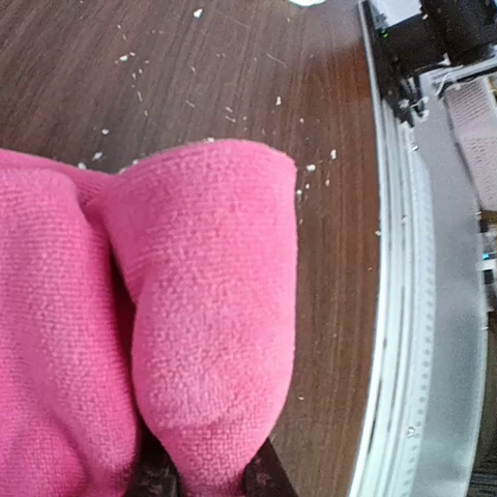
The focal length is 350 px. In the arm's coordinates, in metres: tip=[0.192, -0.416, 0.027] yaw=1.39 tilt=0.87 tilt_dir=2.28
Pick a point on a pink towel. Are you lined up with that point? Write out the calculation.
Pink towel: pixel (17, 368)
Spot straight below the gripper: (170, 422)
Gap right in the picture ≈ -0.053 m
Gap up in the picture ≈ 0.022 m
Picture right, in the arm's axes = (cos(yaw), sin(yaw)) = (cos(1.39), sin(1.39)) = (0.180, 0.984)
Picture up, in the arm's axes = (-sin(yaw), cos(yaw)) = (-0.984, 0.180)
Move = gap right × picture right + gap up × picture up = -0.053 × (0.180, 0.984) + 0.022 × (-0.984, 0.180) = (-0.031, -0.048) m
Goal = tip + move = (0.192, -0.416) + (-0.031, -0.048) = (0.161, -0.464) m
Distance to move = √((-0.031)² + (-0.048)²) = 0.057 m
Lined up (within 0.02 m)? 0.057 ≥ 0.02, so no
